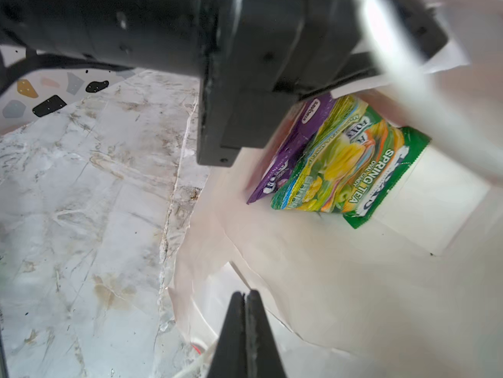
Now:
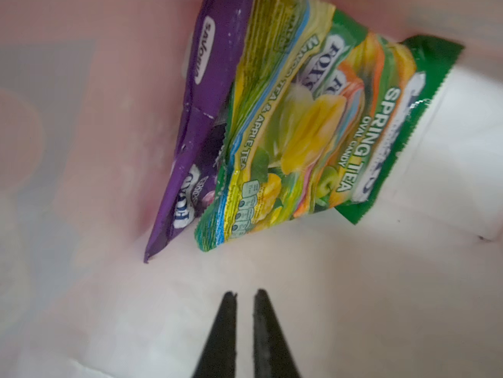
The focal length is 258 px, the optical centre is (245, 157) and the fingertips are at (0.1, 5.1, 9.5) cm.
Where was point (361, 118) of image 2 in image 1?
[370, 160]
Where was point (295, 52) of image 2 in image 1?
[347, 119]
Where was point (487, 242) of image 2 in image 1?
[434, 257]
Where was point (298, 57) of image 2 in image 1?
[348, 122]
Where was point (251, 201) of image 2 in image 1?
[306, 187]
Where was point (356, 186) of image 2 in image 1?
[360, 202]
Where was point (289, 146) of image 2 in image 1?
[331, 164]
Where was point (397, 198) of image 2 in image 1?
[384, 220]
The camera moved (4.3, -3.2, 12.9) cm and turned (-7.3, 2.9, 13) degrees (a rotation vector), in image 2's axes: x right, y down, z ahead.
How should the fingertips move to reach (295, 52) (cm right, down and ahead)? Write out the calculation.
In image 1: (347, 119)
Lens distortion: small, but non-square pixels can throw off triangulation
Depth ≈ 10.5 cm
Right of the camera ≈ 2.0 cm
Down from the camera ≈ -4.0 cm
From the fingertips = (right, down, depth) − fingertips = (2.0, -4.0, 10.5) − (0.1, 5.1, 9.5) = (1.9, -9.1, 1.0) cm
Would closing now pinch that exact spot? no
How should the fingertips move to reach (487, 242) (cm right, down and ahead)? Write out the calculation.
In image 1: (434, 257)
Lens distortion: small
Without the rotation = (434, 257) rotated by (7.3, -2.9, -13) degrees = (422, 178)
Disparity in x = 422 − 487 = -65 px
Pixels from centre = 422 − 245 = 177 px
Depth = (focal length × move right − pixels from centre × move ahead) / disparity = (258 × 4.3 − 177 × 12.9) / (-65) = (1109.4 − 2283.3) / (-65) = -1173.9 / (-65) = 18.1 cm
Right of the camera ≈ 17.0 cm
Down from the camera ≈ 5.5 cm
From the fingertips = (right, down, depth) − fingertips = (17.0, 5.5, 18.1) − (0.1, 5.1, 9.5) = (16.9, 0.4, 8.6) cm
Would closing now pinch that exact spot? no
